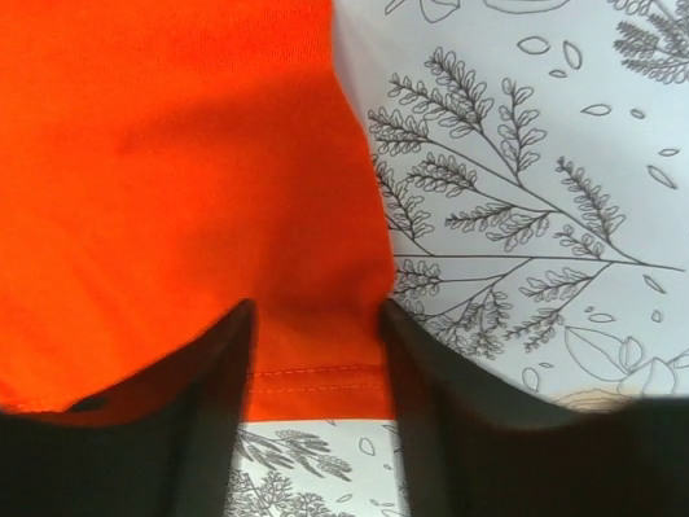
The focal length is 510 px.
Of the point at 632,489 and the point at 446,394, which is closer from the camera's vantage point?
the point at 632,489

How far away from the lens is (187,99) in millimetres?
126

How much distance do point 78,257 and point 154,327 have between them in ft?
0.107

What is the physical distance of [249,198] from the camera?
0.454 feet

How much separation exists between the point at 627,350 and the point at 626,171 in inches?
2.19

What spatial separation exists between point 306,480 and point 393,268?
102 millimetres

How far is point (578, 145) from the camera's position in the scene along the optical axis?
12.3cm

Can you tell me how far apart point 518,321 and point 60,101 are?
0.141 meters

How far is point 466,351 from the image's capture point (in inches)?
6.21

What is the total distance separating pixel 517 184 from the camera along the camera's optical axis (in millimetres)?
130

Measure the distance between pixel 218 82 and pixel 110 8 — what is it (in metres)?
0.030

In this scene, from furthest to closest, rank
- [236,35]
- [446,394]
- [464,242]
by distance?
1. [464,242]
2. [236,35]
3. [446,394]

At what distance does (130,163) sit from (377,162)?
0.223ft

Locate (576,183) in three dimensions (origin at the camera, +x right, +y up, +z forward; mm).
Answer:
(58, 19, 128)

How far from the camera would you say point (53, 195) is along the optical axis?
145 millimetres

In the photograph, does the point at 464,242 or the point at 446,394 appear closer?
the point at 446,394

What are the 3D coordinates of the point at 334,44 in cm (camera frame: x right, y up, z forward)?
(-0.2, 5.0, 11.8)

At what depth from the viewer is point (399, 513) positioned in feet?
0.659

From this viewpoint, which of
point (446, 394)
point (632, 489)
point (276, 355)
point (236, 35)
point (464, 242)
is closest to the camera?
point (632, 489)

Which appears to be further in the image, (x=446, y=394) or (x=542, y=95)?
(x=542, y=95)

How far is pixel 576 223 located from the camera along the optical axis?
133 mm

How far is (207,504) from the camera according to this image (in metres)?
0.098

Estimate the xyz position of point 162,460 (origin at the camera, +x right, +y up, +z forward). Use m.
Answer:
(-0.026, -0.028, 0.071)
